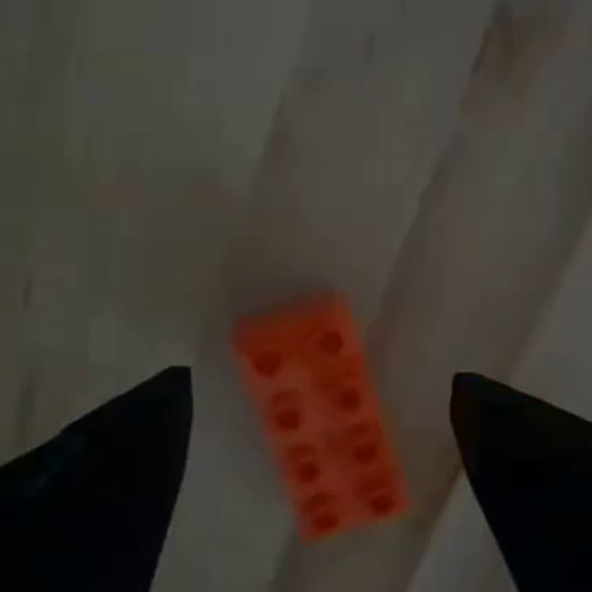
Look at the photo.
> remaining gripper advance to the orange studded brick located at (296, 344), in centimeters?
3.5 centimeters
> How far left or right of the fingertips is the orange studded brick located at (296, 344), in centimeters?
left: 0.5 centimeters
